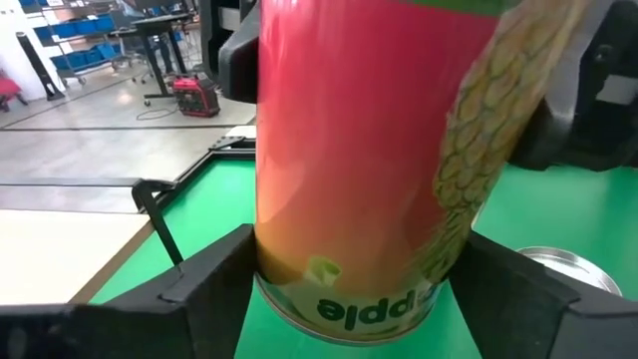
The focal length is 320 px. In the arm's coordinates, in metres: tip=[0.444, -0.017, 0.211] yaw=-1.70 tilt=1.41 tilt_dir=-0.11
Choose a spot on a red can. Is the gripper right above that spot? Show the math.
Red can: at (369, 171)
Going straight down, the gripper lands: below the image
Offset right in the image ≈ 0.003 m
Offset up in the image ≈ -0.031 m, after correcting for the viewing angle (in raw pixels, the point is above the landing spot)
Image right, in the arm's axes = (cos(yaw), sin(yaw)) = (cos(-1.70), sin(-1.70)) = (-0.129, -0.992)
Image up, in the arm's axes = (-sin(yaw), cos(yaw)) = (0.992, -0.129)
Move = offset right * image right + offset up * image up = 0.003 * (-0.129, -0.992) + (-0.031) * (0.992, -0.129) = (-0.031, 0.001) m
New position = tip + move = (0.444, -0.017) + (-0.031, 0.001) = (0.413, -0.016) m
Distance to move = sqrt((-0.031)^2 + 0.001^2) = 0.031 m
Lined up (within 0.02 m)? 0.031 >= 0.02, so no
